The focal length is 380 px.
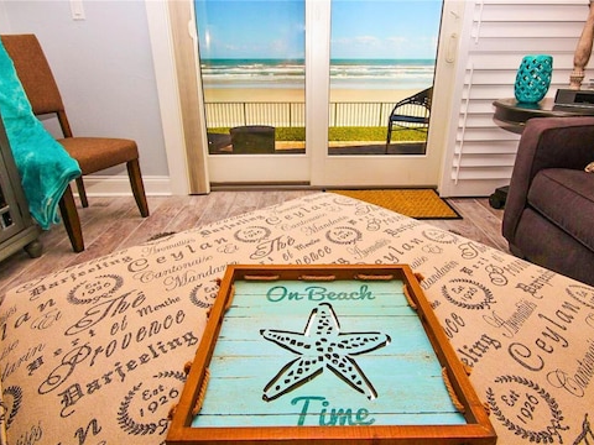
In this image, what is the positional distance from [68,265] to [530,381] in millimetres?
1836

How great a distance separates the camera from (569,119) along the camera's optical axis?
1.52 metres

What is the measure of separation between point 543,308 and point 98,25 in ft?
8.48

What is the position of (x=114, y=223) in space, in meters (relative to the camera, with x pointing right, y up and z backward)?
(-1.06, 0.00, -2.22)

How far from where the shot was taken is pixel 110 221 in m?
2.24

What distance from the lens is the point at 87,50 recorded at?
7.47 ft

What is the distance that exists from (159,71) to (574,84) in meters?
2.31

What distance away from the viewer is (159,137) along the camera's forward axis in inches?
98.2

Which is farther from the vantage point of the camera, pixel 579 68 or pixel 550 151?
pixel 579 68

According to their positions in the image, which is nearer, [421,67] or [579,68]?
[579,68]

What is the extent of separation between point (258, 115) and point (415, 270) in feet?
7.62

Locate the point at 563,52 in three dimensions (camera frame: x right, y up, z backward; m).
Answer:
(1.58, 1.01, -2.20)

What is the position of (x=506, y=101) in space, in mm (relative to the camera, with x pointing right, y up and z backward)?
(1115, 640, -1982)

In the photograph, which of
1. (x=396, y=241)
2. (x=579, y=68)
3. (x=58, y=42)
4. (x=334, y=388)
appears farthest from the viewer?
(x=58, y=42)

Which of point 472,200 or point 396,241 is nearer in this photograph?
point 396,241

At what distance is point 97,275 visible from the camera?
0.88m

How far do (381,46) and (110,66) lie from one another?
5.86 feet

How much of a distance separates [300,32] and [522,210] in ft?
5.85

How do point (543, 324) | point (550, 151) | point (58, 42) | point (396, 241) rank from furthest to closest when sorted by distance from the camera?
point (58, 42) → point (550, 151) → point (396, 241) → point (543, 324)

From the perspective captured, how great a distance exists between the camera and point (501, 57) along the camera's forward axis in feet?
7.25

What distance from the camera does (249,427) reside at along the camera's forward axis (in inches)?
19.6

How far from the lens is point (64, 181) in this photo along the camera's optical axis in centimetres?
170

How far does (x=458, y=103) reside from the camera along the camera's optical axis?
2.33m
